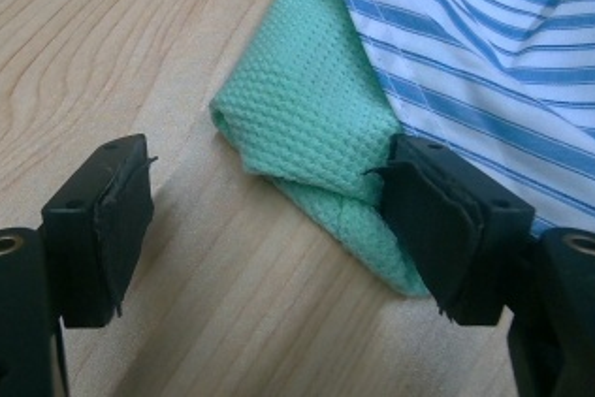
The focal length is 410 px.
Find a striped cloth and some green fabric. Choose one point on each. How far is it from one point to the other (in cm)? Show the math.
Striped cloth: at (496, 25), depth ≈ 10.9 cm
Green fabric: at (302, 111), depth ≈ 8.7 cm
Offset across the image ≈ 6.2 cm
Depth offset = 10.9 - 8.7 = 2.2 cm
Straight-line distance = √(offset across the image² + depth offset²) = √(6.2² + 2.2²) = 6.6 cm
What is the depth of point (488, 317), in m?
0.068
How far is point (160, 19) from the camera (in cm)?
13.4
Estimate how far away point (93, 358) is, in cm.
9.1
